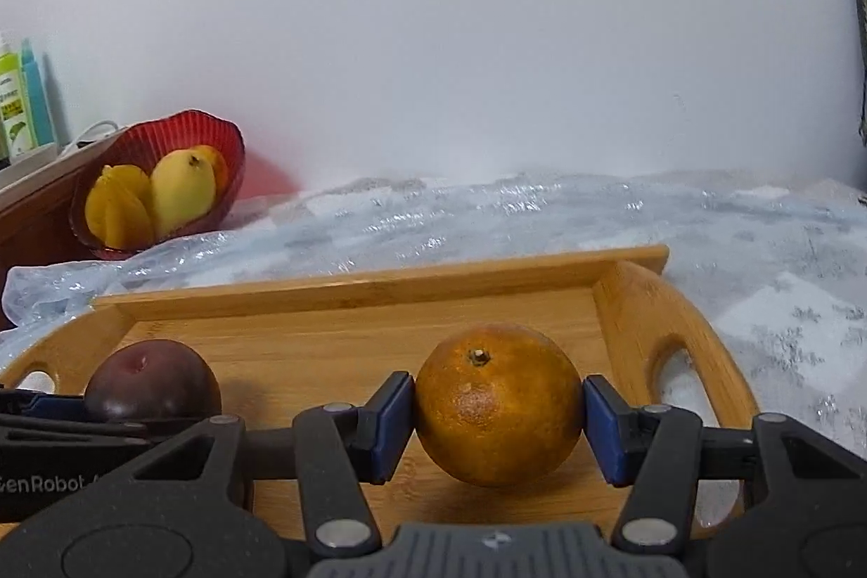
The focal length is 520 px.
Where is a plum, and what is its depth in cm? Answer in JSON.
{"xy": [152, 377], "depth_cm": 16.7}
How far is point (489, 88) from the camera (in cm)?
54.6
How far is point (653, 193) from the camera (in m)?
0.423
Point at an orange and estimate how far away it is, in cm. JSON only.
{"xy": [498, 402], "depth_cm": 12.4}
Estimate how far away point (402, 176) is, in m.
0.602
